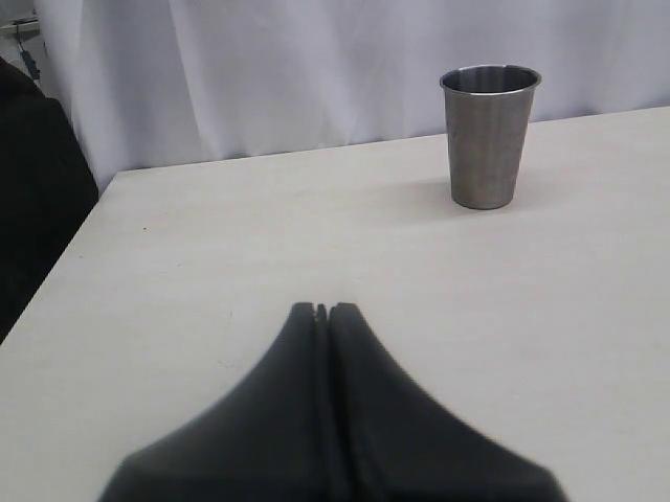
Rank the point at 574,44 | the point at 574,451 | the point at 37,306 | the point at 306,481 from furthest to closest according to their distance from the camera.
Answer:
the point at 574,44
the point at 37,306
the point at 574,451
the point at 306,481

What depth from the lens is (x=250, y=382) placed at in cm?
8.1

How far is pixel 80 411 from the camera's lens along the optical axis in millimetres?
353

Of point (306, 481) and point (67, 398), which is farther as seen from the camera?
point (67, 398)

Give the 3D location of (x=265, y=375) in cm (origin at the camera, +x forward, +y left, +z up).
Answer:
(8.2, 1.1, -2.4)

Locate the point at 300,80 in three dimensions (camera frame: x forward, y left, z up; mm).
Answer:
(649, 40, 186)

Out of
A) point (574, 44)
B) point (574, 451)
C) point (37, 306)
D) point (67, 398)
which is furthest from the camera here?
point (574, 44)

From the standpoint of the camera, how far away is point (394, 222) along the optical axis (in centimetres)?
51.8

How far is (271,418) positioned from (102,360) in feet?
1.221

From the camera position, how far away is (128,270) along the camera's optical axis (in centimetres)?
49.4

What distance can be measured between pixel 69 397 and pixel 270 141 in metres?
0.415

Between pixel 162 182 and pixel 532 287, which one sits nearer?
pixel 532 287

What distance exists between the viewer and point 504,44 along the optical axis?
64.5 cm

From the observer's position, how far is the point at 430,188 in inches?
22.34

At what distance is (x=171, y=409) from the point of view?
346 millimetres

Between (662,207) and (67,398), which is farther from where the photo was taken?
(662,207)

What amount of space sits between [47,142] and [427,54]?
452mm

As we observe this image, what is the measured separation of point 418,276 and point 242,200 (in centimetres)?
24.4

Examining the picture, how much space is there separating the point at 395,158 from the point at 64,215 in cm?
39.0

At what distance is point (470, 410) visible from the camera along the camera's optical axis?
0.322m

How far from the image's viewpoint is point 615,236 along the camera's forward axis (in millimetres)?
456

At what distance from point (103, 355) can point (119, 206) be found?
0.257 meters

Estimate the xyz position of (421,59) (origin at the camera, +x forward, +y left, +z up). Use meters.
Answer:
(0.646, -0.110, 0.210)
